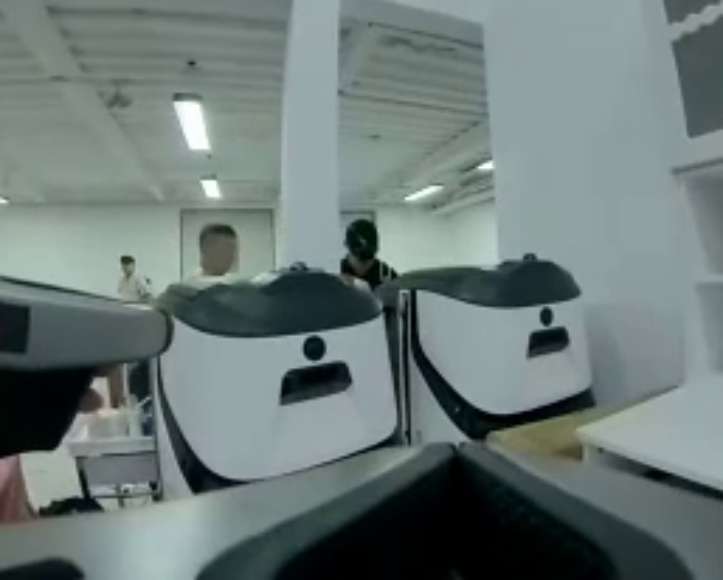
**Question:** Tell me the distance between the camera and the point at x=167, y=125. Round it.
**Answer:** Looking through the camera, the point at x=167, y=125 is about 370 cm away.

**Question:** What distance is there between the point at x=668, y=373 and the point at x=122, y=136? Round it.
**Answer:** The estimated distance from the point at x=122, y=136 to the point at x=668, y=373 is 460 cm.

**Question:** what's the gap in depth from the point at x=302, y=336 to the point at x=122, y=136
Round it.
**Answer:** The additional distance from the camera to the point at x=122, y=136, beyond the point at x=302, y=336, is 293 cm.

**Question:** Estimate the distance that separates the point at x=164, y=235 and the point at x=226, y=133. Round it.
**Answer:** A string stretched from the point at x=164, y=235 to the point at x=226, y=133 would measure 181 cm.

**Question:** Estimate the camera's range to the point at x=164, y=235. Round it.
**Answer:** From where the picture was taken, the point at x=164, y=235 is about 510 cm away.

**Question:** Which is closest to the camera between the point at x=226, y=133 and the point at x=268, y=178?
**Answer:** When the point at x=226, y=133 and the point at x=268, y=178 are compared by distance to the camera, the closer is the point at x=226, y=133.

**Question:** Find the depth of the point at x=668, y=373. Round it.
**Answer:** Looking through the camera, the point at x=668, y=373 is about 107 cm away.

